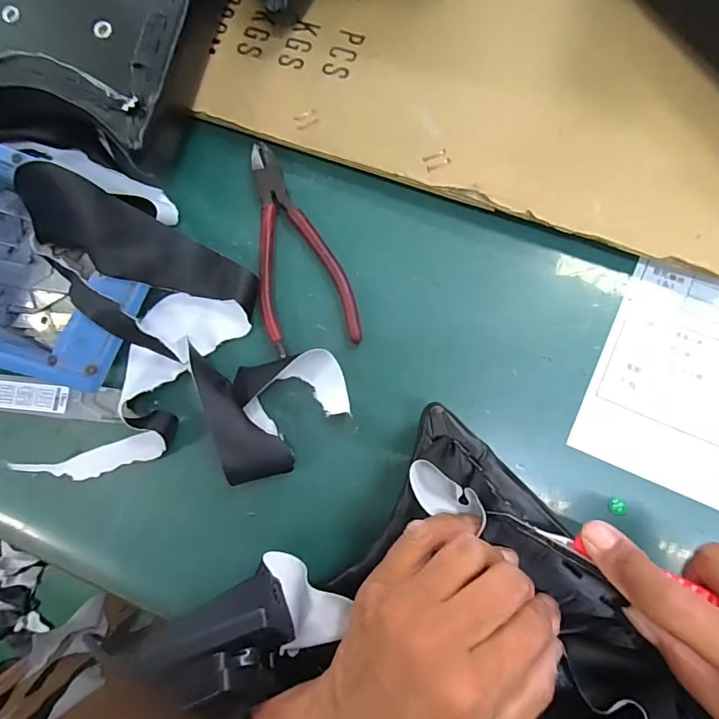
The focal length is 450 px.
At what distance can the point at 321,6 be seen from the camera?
325 millimetres

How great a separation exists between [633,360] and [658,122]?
152 millimetres

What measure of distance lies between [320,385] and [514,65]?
0.250m

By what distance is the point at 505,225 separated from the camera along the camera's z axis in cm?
29.9

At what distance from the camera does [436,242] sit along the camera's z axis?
304 mm

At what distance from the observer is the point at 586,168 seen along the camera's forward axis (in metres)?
0.284

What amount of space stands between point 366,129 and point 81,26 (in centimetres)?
19.7

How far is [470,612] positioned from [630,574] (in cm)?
6.3

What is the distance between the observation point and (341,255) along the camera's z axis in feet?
1.021

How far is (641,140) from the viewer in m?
0.282

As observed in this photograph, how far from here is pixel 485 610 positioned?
173 mm

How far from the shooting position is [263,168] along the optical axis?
0.320 metres

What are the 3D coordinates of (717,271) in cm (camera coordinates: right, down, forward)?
(21.0, -5.1, 26.2)

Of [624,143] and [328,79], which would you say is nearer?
[624,143]

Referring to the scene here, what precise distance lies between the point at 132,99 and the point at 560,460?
1.138 feet

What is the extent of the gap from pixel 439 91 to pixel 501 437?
0.764 feet

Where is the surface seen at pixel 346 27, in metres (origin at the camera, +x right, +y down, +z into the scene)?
(-0.009, -0.237, 0.320)

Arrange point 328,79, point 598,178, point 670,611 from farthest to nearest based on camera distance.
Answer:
point 328,79, point 598,178, point 670,611

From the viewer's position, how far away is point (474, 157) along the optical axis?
291 mm

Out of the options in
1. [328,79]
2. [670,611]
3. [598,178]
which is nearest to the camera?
[670,611]

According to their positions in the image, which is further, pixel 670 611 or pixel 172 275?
pixel 172 275

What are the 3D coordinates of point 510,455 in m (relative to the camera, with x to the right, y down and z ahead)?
(0.094, 0.060, 0.278)
